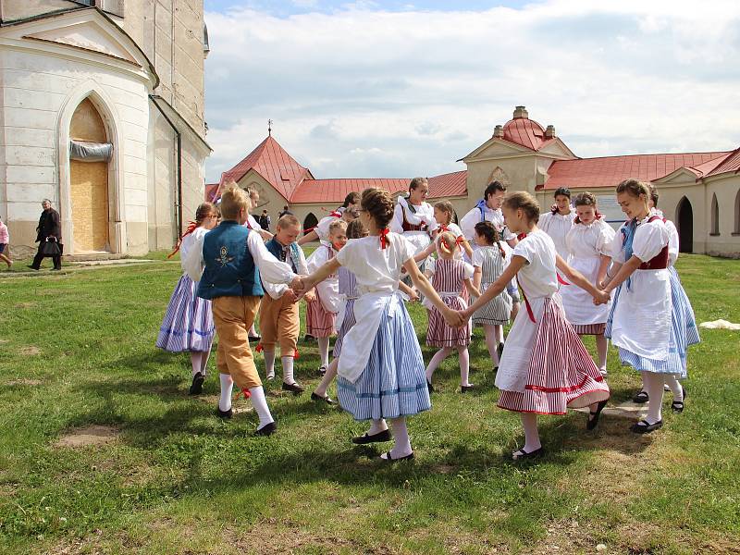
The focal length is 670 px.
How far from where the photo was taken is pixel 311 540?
3.54m

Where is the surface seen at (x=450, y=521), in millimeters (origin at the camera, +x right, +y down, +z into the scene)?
(450, 1357, 3748)

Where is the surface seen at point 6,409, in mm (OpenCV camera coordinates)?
(-3118, 1129, 5770)

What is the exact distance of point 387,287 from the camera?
4.68 metres

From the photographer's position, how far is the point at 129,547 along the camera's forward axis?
350 centimetres

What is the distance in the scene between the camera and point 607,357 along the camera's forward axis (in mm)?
7906

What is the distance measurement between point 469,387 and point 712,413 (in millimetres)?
2114

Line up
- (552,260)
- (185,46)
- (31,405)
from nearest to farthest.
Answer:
(552,260) → (31,405) → (185,46)

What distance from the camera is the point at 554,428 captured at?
523cm

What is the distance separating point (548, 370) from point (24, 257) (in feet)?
60.1

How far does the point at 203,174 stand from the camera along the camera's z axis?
28.3m

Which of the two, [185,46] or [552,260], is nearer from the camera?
[552,260]

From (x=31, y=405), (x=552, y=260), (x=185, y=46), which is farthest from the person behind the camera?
(x=185, y=46)

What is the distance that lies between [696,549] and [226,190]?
4.12m

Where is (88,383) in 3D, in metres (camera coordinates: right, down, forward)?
(-2.82, 1.06, 6.75)

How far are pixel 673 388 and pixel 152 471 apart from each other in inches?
164

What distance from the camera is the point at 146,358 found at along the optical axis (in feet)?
25.8

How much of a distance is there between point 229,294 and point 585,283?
2783 mm

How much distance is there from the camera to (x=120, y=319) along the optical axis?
10047 mm

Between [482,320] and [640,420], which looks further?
[482,320]

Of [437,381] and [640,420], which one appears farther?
[437,381]

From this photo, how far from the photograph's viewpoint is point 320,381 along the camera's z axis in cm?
703

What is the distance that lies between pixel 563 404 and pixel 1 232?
16.5 m
